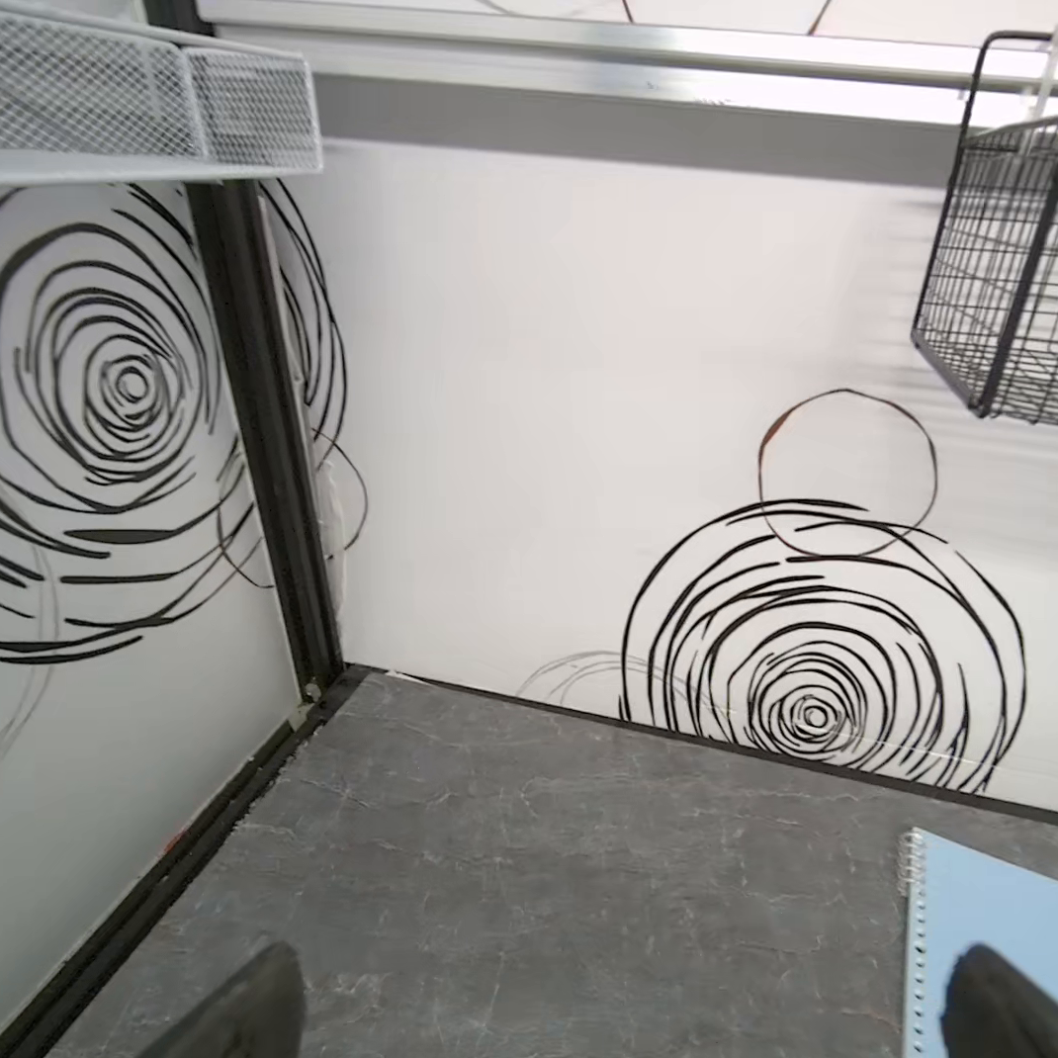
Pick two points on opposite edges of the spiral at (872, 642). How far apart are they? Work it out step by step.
Actual size: about 29.7 cm
Endpoints: (640, 589), (1025, 678)
Size in pixels = sqrt((1025 - 640)^2 + (678 - 589)^2) = 395 px
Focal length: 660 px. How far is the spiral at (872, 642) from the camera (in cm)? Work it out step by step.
Distance = focal length * actual size / size in pixels = 660 * 29.7 / 395 = 49.6 cm
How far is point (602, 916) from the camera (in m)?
0.405
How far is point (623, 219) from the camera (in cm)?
41.4
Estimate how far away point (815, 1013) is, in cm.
36.9
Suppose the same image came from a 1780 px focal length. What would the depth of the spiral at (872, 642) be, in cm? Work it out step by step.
Distance = focal length * actual size / size in pixels = 1780 * 29.7 / 395 = 133.8 cm
